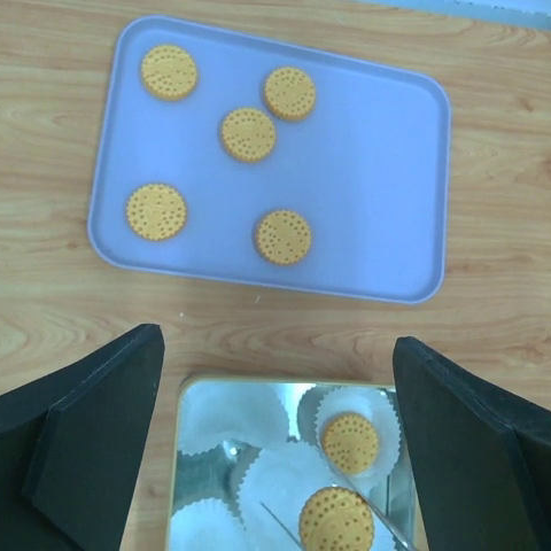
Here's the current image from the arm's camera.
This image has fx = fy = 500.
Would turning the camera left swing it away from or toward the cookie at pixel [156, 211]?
toward
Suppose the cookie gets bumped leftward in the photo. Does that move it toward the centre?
no
